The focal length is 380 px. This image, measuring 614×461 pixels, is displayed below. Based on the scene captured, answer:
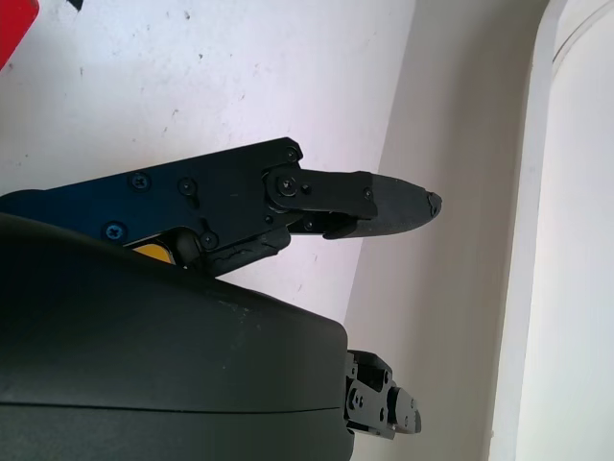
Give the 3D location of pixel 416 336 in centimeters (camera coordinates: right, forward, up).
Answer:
(18.2, 67.4, -18.8)

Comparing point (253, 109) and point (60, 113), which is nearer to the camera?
point (60, 113)

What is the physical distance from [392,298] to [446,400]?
0.637 feet

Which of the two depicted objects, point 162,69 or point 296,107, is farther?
point 296,107

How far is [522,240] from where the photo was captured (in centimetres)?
63.9

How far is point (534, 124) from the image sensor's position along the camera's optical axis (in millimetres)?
688

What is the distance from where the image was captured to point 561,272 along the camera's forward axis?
0.681 m

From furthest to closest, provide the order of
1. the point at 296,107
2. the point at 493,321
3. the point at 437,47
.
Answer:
1. the point at 437,47
2. the point at 493,321
3. the point at 296,107

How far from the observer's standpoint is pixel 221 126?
30.3 centimetres

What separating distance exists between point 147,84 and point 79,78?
4.5 centimetres

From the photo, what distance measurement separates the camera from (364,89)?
0.609 m

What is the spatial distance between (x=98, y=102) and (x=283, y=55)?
217 mm

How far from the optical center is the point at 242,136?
330mm

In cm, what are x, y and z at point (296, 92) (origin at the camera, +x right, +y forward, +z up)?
(-2.0, 40.8, 15.0)

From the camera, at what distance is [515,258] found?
0.631m

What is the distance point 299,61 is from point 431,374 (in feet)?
1.787

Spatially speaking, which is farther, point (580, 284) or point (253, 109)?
point (580, 284)

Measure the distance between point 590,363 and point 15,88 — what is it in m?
0.834

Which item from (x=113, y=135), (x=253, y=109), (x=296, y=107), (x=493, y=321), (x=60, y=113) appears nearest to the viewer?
(x=60, y=113)

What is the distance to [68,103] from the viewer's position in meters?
0.190

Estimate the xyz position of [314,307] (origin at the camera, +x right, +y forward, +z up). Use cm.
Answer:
(-0.1, 54.9, -11.1)

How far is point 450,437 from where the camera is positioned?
2.059 ft

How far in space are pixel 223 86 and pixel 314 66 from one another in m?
0.176
